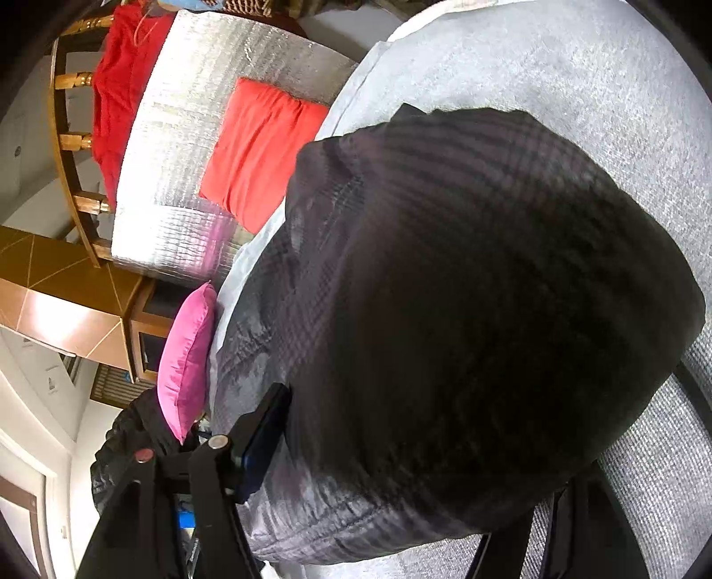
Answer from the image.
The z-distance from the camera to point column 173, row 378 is 55 centimetres.
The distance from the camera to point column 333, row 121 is 40 centimetres.
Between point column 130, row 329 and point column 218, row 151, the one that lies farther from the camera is point column 130, row 329.
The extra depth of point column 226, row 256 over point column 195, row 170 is 29 centimetres.
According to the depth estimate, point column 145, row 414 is 67 centimetres from the camera.
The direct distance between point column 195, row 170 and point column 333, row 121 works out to 58 centimetres.
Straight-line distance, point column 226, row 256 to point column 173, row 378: 58 centimetres.
